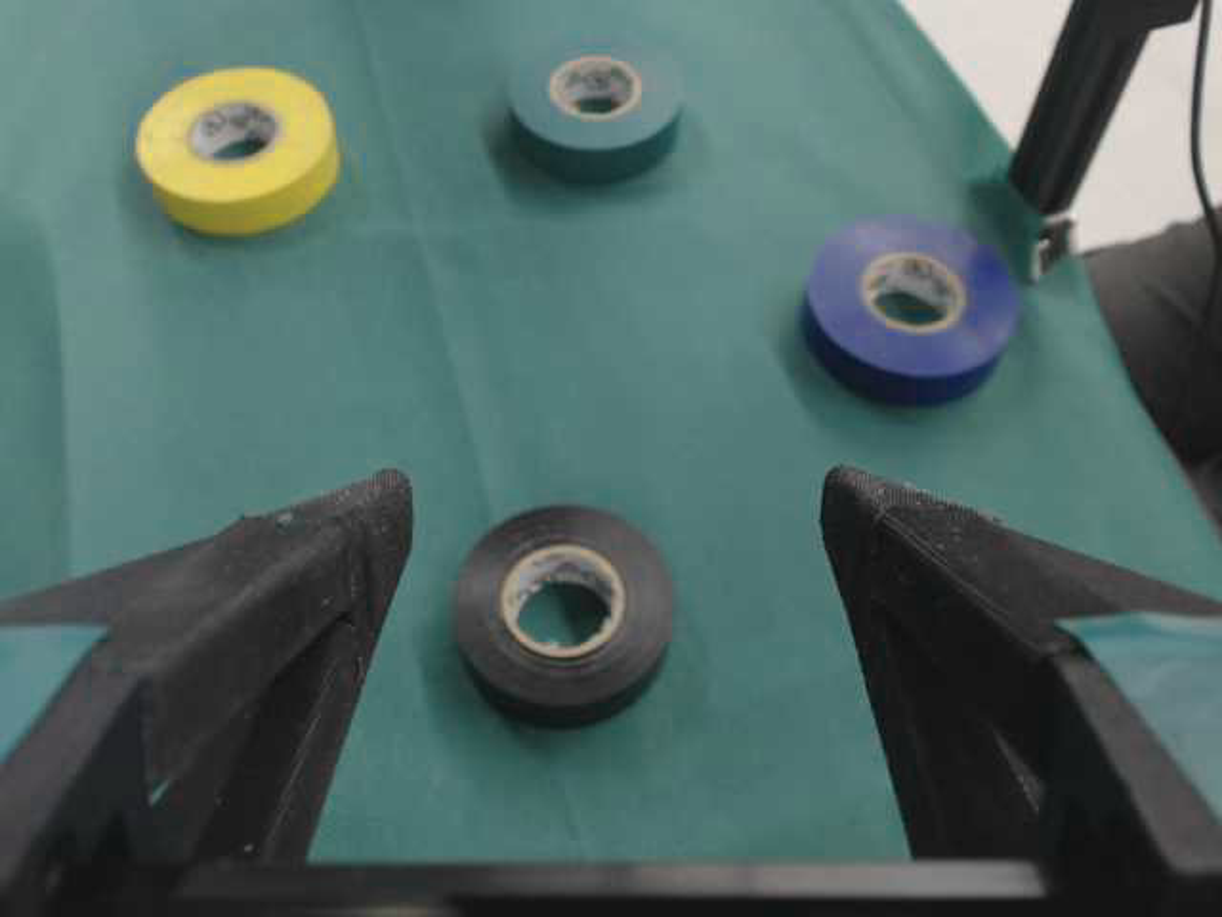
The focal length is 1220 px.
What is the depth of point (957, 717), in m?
0.132
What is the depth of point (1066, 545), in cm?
40.6
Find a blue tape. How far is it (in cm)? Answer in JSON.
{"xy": [892, 362], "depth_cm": 42.5}
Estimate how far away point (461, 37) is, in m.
0.546
